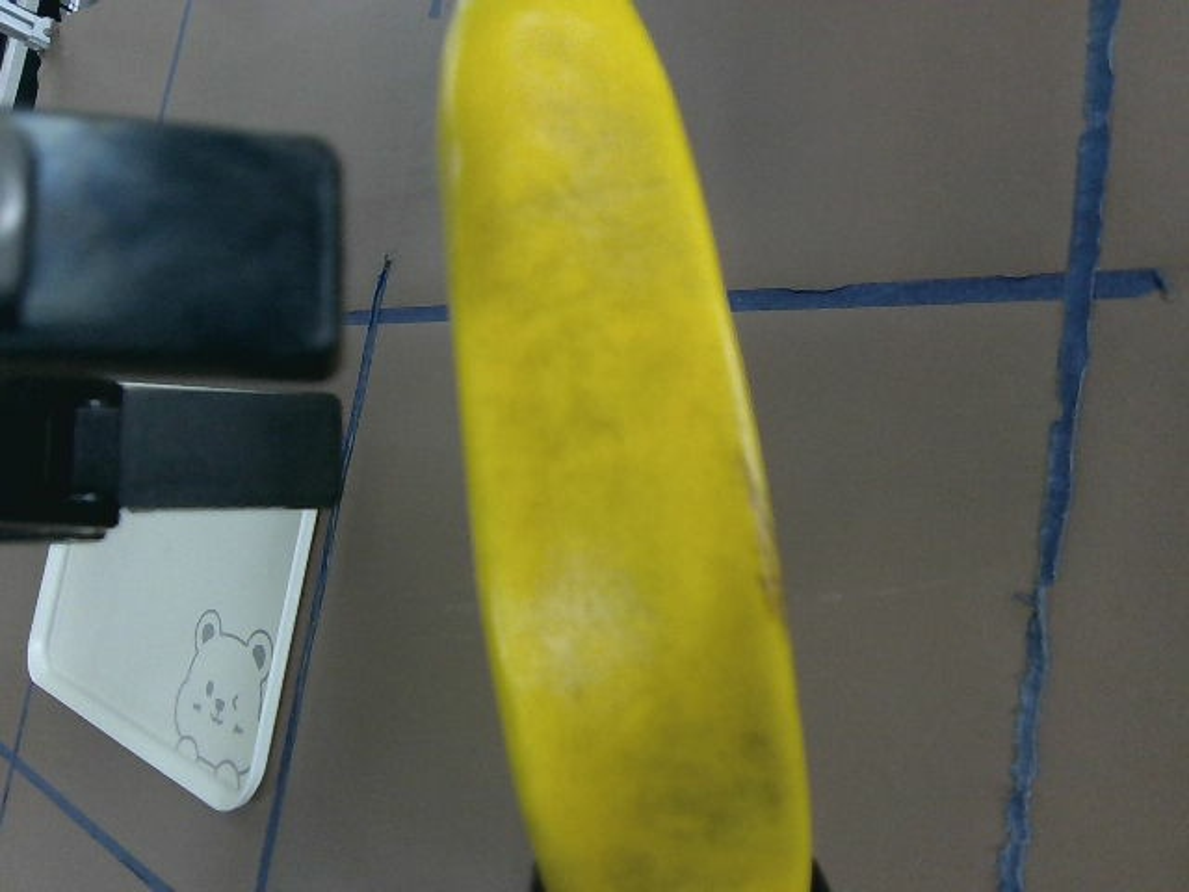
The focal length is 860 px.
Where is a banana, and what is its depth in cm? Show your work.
Location: (628, 571)
Opposite edges: (466, 470), (755, 427)
Size in the image = √((755 − 466)² + (470 − 427)²) = 292 px
True size ≈ 3.7 cm
Distance from the camera = focal length × true size / size in the image = 860 × 3.7 / 292 = 10.9 cm
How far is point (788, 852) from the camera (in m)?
0.099
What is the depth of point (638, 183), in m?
0.109
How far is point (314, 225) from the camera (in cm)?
9.8
